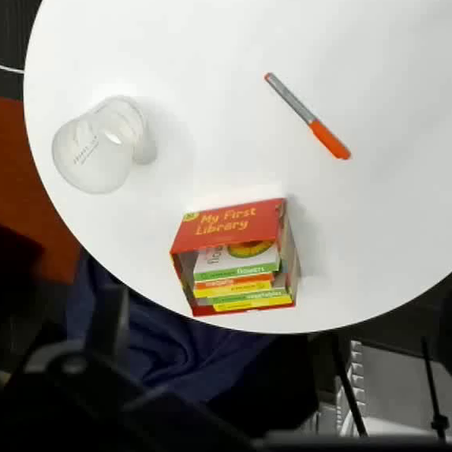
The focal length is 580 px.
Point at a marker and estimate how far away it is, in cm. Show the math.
Pixel: (308, 115)
Edge pixels: (267, 73), (347, 159)
Apparent size = sqrt((347 - 267)^2 + (159 - 73)^2) = 117 px
True size: about 14.0 cm
Depth = focal length * true size / apparent size = 580 * 14.0 / 117 = 69.4 cm
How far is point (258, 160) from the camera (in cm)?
72.1
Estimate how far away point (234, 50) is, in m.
0.650
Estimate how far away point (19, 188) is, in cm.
179.9
